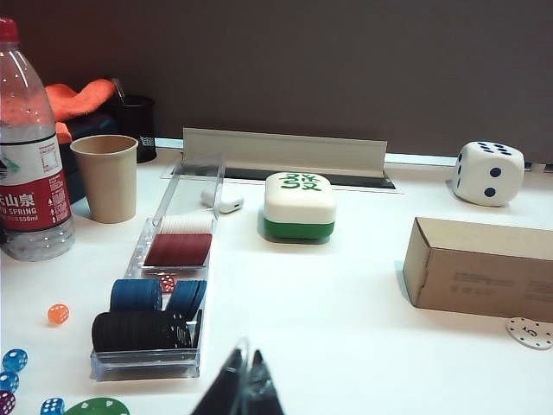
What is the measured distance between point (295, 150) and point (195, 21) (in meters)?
0.269

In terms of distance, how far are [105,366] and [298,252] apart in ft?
0.773

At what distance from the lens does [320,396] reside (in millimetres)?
284

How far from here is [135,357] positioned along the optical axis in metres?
0.276

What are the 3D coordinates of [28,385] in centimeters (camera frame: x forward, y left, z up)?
(27.5, 17.9, -12.4)

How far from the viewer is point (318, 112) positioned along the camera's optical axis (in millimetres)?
721

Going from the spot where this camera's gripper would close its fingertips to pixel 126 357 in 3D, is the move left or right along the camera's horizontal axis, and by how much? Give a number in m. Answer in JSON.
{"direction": "left", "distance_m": 0.100}

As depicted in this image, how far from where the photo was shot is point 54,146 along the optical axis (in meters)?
0.378

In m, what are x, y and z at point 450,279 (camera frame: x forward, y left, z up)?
(0.363, -0.154, -0.066)

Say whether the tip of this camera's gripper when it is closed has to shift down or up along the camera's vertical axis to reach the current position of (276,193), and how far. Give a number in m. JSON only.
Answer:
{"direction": "up", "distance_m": 0.056}

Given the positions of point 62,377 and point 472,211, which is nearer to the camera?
point 62,377

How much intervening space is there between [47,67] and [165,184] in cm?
31.9

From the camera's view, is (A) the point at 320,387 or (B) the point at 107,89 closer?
(A) the point at 320,387

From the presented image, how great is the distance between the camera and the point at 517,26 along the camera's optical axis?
651mm

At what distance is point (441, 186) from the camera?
67.0 cm

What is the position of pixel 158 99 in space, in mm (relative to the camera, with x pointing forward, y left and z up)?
(709, 226, 196)

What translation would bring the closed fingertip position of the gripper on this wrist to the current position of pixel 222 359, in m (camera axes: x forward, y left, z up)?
(0.214, 0.039, -0.080)

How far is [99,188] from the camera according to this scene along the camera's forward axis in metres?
0.461

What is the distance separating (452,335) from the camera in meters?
0.349

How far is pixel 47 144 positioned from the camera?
37.0cm

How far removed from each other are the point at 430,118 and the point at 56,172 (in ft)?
2.011

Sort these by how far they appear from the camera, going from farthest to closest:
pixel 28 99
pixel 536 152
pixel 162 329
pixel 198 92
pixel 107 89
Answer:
pixel 536 152 → pixel 198 92 → pixel 107 89 → pixel 28 99 → pixel 162 329

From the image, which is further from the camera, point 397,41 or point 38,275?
point 397,41

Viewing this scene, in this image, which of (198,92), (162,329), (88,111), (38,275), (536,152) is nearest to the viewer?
(162,329)

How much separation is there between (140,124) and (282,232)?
0.356 m

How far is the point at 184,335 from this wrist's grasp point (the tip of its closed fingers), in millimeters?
210

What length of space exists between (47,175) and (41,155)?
0.067ft
